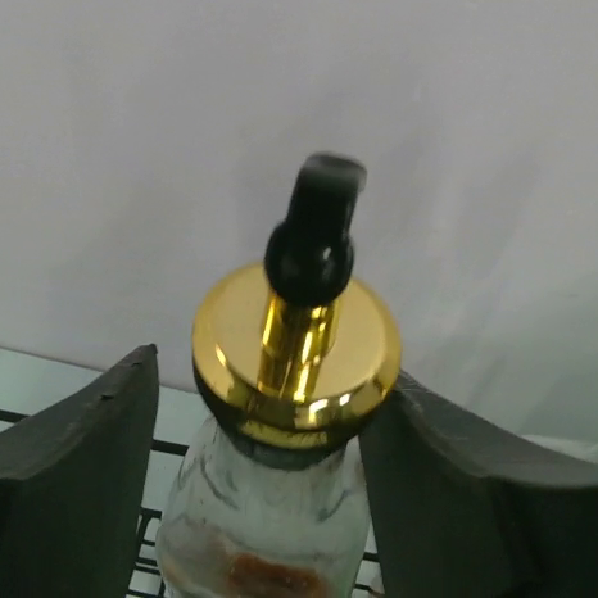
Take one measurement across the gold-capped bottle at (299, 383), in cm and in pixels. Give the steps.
Real size: about 3.4 cm
Opposite edges: (194, 365), (384, 398)
Size in the image = sqrt((384 - 194)^2 + (398 - 365)^2) = 193 px
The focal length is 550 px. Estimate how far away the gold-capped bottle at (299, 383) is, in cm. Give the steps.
Distance = focal length * real size / size in the image = 550 * 3.4 / 193 = 9.7 cm
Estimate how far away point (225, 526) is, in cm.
13.2
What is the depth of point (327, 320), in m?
0.087
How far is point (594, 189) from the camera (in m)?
0.281
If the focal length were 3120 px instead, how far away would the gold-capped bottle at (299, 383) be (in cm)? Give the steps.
Distance = focal length * real size / size in the image = 3120 * 3.4 / 193 = 55.0 cm
